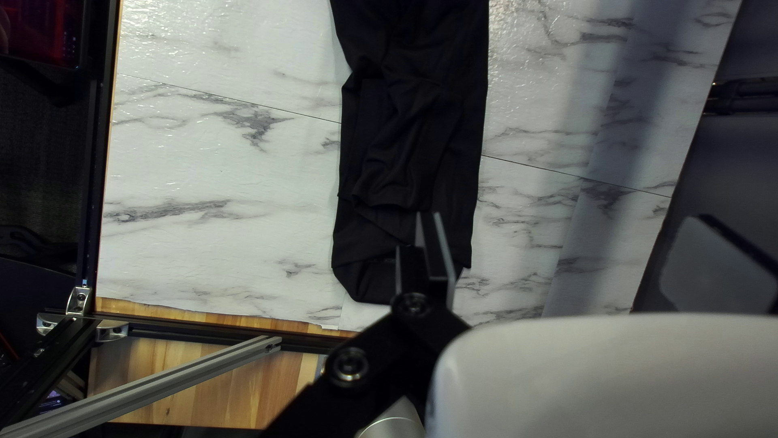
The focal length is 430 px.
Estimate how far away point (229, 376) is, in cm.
59.1
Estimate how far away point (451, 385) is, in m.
0.071
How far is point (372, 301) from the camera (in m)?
0.591
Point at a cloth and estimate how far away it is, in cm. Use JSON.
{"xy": [414, 41], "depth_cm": 48.3}
